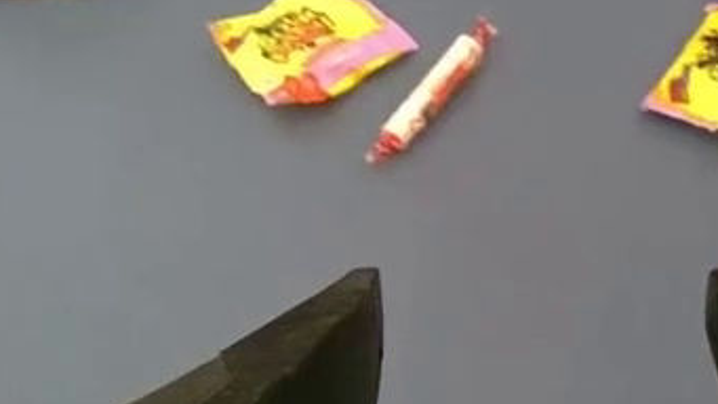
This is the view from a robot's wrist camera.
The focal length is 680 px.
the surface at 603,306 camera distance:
9.0 in
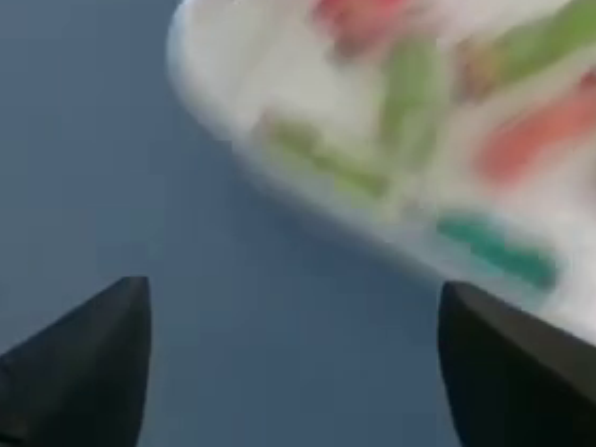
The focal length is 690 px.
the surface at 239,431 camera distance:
8.8 in
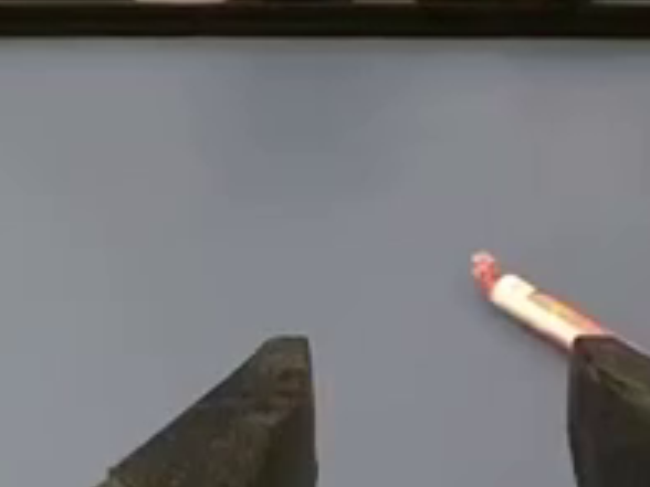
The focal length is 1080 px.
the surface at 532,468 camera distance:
12.9 in
